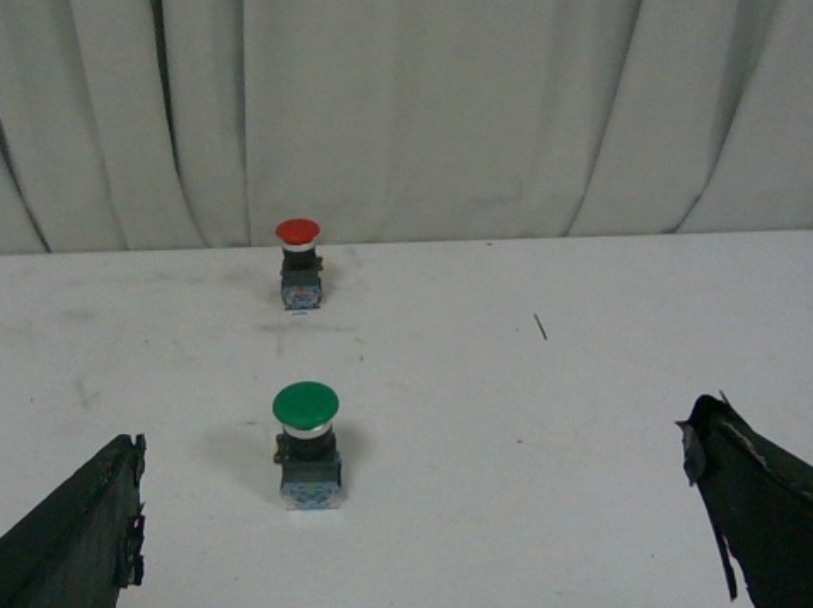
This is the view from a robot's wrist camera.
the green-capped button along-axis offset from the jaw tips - 22 centimeters.
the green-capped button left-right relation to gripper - Left.
